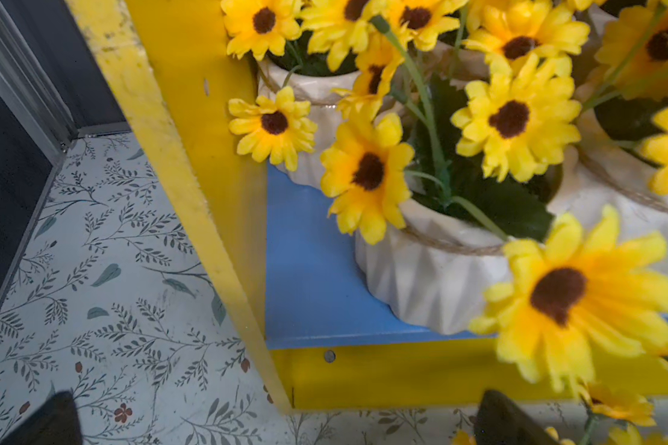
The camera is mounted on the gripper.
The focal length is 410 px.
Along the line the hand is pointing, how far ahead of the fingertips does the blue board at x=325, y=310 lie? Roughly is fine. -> ~10 cm
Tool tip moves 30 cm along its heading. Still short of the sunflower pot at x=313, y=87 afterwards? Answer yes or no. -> no
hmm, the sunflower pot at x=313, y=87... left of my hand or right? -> right
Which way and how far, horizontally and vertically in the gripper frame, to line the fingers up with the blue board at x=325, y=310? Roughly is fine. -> right 3 cm, down 7 cm
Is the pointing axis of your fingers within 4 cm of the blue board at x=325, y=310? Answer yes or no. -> no
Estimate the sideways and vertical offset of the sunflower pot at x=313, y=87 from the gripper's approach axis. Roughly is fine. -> right 2 cm, up 3 cm
